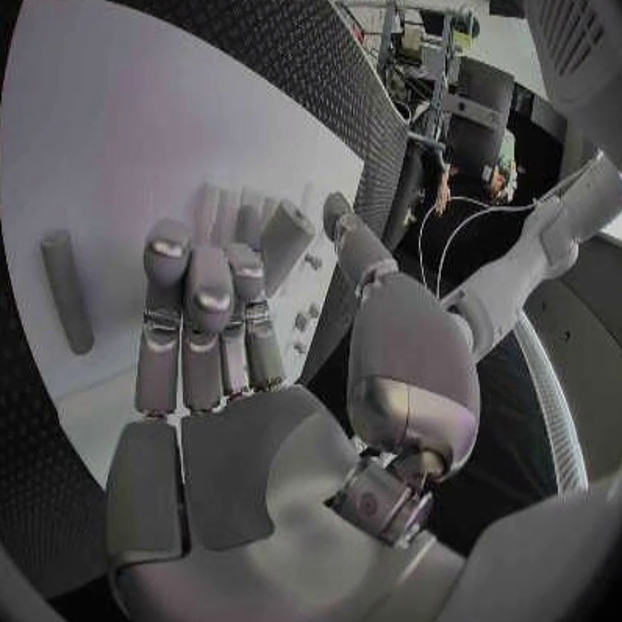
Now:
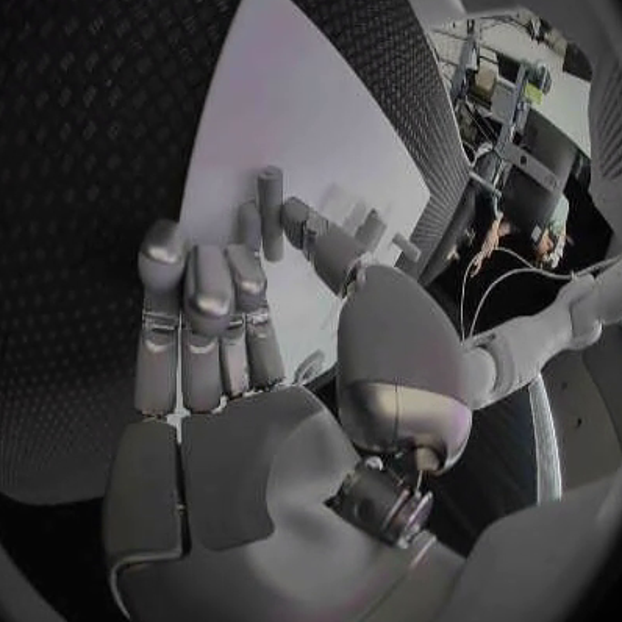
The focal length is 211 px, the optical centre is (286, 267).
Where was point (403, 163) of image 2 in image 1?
[317, 134]
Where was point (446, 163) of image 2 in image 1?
[381, 130]
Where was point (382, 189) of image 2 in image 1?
[292, 173]
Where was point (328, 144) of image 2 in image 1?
[184, 139]
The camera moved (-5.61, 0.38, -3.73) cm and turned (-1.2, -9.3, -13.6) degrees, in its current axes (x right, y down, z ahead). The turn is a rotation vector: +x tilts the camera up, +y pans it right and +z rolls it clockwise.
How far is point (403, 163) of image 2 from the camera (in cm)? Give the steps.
Match in image 1: (317, 134)
Lens distortion: too large to triangulate
Depth by eye ≈ 22.5 cm
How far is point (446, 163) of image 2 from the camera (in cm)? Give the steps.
Match in image 1: (381, 130)
Lens distortion: too large to triangulate
Depth by eye ≈ 33.5 cm
